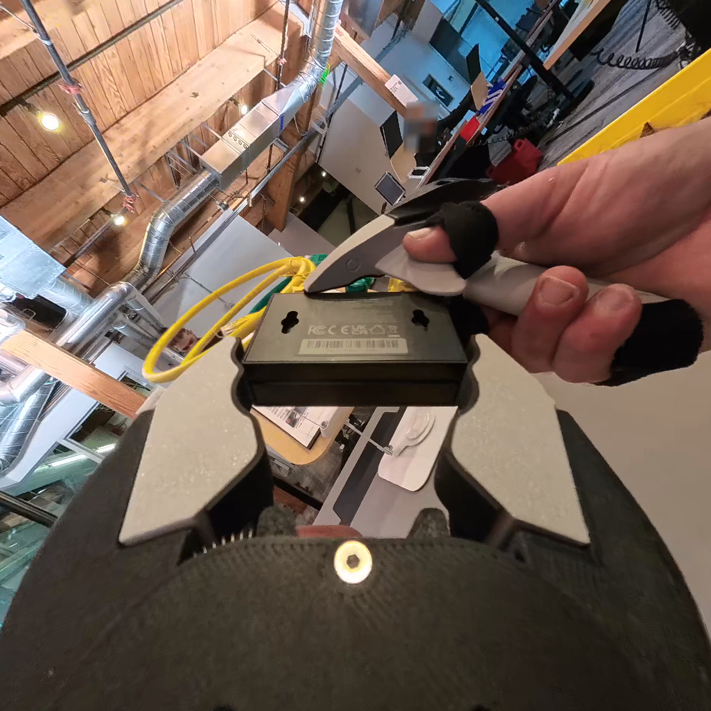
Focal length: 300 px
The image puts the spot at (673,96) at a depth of 36cm.
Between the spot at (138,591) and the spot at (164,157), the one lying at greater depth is the spot at (164,157).
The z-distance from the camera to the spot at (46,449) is 322cm.
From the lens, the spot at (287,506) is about 273cm away.
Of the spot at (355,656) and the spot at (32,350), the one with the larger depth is the spot at (32,350).
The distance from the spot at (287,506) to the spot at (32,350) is 235cm.
